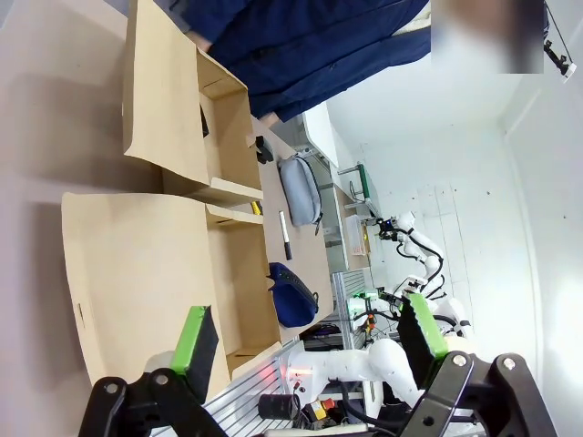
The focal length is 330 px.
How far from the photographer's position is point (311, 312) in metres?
0.81

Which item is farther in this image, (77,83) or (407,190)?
(407,190)

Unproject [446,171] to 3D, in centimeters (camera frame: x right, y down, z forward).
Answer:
(167.9, -55.9, 327.8)

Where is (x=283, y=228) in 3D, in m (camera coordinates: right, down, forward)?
(-0.021, 0.013, 0.907)

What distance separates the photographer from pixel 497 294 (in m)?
2.84

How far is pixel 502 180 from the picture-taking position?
301.2 cm

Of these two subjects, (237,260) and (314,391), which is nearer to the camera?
(237,260)

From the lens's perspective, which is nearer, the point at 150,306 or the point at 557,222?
the point at 150,306

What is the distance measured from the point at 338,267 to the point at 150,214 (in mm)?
2182

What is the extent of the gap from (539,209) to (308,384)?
2899mm

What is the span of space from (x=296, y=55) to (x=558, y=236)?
2.90 meters

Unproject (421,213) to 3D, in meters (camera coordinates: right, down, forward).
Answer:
(1.380, -0.105, 3.333)

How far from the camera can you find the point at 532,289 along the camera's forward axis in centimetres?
266.6

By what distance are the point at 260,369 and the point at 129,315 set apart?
713 mm

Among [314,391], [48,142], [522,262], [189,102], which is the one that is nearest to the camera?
[48,142]

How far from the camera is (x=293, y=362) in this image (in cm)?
106.5

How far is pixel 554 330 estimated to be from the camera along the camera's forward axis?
2.29 metres

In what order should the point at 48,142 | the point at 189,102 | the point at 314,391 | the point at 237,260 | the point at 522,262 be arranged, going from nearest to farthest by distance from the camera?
the point at 48,142, the point at 189,102, the point at 237,260, the point at 314,391, the point at 522,262

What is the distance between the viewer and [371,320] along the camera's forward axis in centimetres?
263.0

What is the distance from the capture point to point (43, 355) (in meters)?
0.24

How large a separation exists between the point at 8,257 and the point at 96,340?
122 millimetres

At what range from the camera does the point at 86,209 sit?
281 millimetres

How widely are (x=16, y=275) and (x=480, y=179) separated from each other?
3.71 meters
